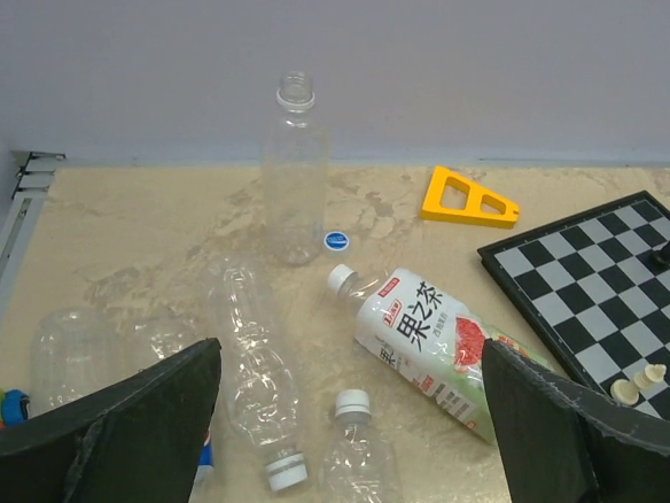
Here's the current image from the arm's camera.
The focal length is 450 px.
> Moving your eyes downward from the top of the picture, which do you hit first: the white bottle cap located at (342, 272) or the white pawn?
the white bottle cap
> If a scanner moves across this frame left to right, which of the white bottle cap located at (342, 272) or the white pawn gets scanned earlier?
the white bottle cap
> From the camera's point of view, which way should the gripper move to get away from the white pawn, right or left?
left
> In standard image coordinates, where y grows downward, which of the white pawn or the white bottle cap located at (342, 272) has the larger y value?
the white pawn
